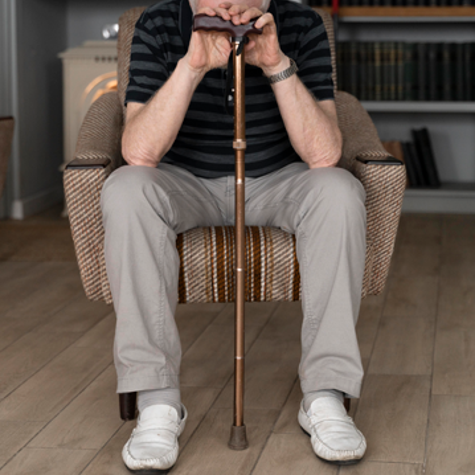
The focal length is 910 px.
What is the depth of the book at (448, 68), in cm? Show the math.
Edge pixels: (447, 43), (447, 100)
Actual size ≈ 25.3 cm
Size in the image = 100 − 43 = 57 px
Distance from the camera = focal length × actual size ÷ size in the image = 910 × 25.3 ÷ 57 = 403.9 cm
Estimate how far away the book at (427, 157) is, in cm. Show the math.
Edge pixels: (418, 128), (432, 187)
Actual size ≈ 27.3 cm
Size in the image = √((432 − 418)² + (187 − 128)²) = 61 px
Distance from the camera = focal length × actual size ÷ size in the image = 910 × 27.3 ÷ 61 = 407.3 cm
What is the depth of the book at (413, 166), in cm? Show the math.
Edge pixels: (409, 140), (417, 186)
Actual size ≈ 21.3 cm
Size in the image = √((417 − 409)² + (186 − 140)²) = 47 px
Distance from the camera = focal length × actual size ÷ size in the image = 910 × 21.3 ÷ 47 = 412.4 cm
